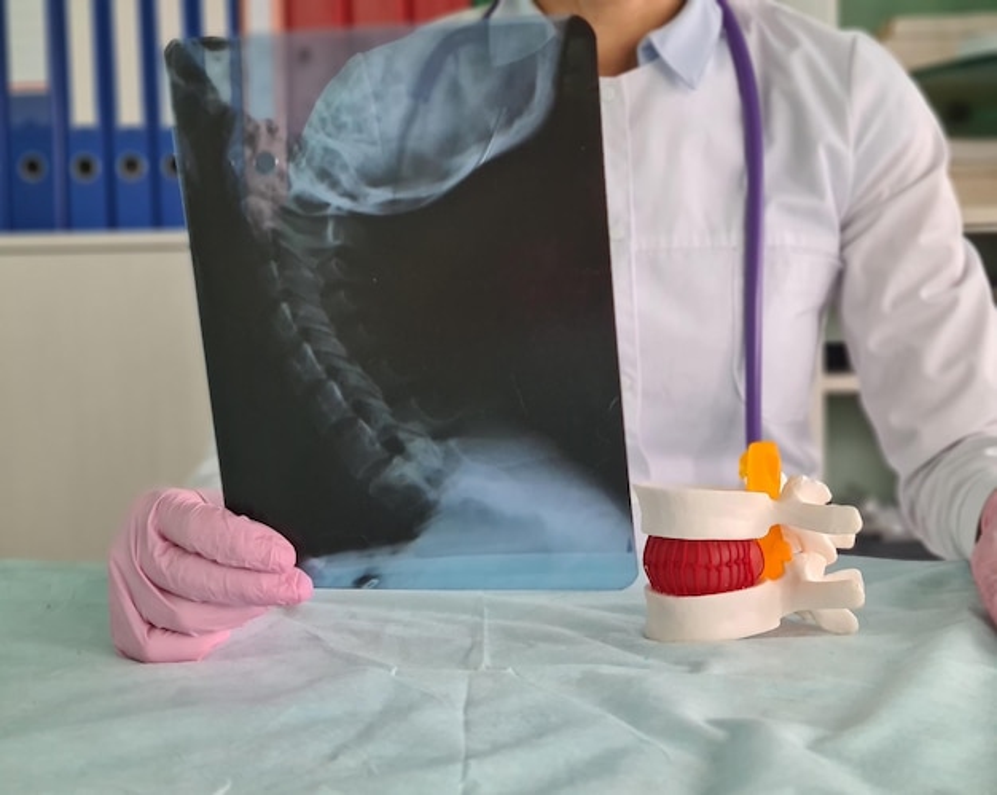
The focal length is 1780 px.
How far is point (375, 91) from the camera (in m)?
0.79
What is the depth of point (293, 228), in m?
0.78
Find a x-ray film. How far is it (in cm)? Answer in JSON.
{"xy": [410, 300], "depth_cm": 78.8}
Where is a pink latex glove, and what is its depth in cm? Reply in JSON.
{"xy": [193, 575], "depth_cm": 78.3}
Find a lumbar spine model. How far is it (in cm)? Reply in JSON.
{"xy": [747, 555], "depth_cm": 76.1}
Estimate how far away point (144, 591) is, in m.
0.79
